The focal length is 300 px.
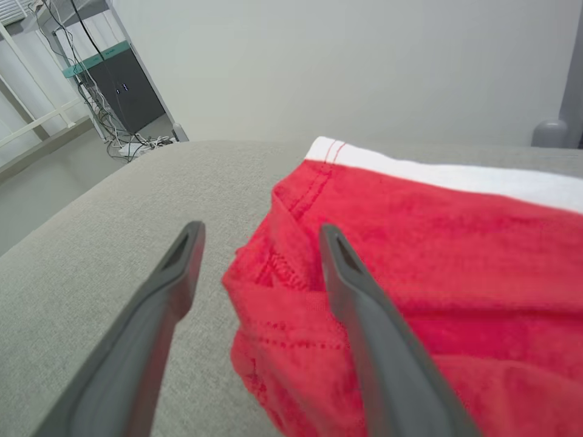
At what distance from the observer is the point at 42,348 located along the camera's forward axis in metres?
0.203

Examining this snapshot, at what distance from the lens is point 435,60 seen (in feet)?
1.590

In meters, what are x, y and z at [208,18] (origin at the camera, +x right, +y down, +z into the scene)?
(-0.189, -0.460, 0.652)

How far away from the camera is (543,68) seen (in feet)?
1.384

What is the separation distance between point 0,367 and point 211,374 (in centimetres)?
19.2

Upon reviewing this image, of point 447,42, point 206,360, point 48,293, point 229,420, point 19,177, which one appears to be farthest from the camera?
point 19,177

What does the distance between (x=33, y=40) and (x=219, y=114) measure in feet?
8.114

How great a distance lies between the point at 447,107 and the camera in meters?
0.523

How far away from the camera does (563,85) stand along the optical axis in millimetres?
423

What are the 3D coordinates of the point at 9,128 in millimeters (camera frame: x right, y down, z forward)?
(-2368, -761, 2216)

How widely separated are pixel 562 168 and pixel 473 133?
357 mm

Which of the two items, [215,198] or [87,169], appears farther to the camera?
[87,169]

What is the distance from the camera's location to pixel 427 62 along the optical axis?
1.613 ft

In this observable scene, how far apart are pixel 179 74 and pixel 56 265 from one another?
2.401 ft

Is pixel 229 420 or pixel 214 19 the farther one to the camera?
pixel 214 19

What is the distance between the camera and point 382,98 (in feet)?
1.873

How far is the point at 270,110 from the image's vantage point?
741 mm

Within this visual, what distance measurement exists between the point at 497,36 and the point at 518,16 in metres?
0.031

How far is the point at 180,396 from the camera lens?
150 mm

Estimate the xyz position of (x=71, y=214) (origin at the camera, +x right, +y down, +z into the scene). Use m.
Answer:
(-0.308, -0.006, 0.385)

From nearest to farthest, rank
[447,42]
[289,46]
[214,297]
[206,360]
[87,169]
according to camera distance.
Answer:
[206,360], [214,297], [447,42], [289,46], [87,169]

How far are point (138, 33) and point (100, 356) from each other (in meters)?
1.029

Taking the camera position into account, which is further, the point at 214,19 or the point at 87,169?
the point at 87,169
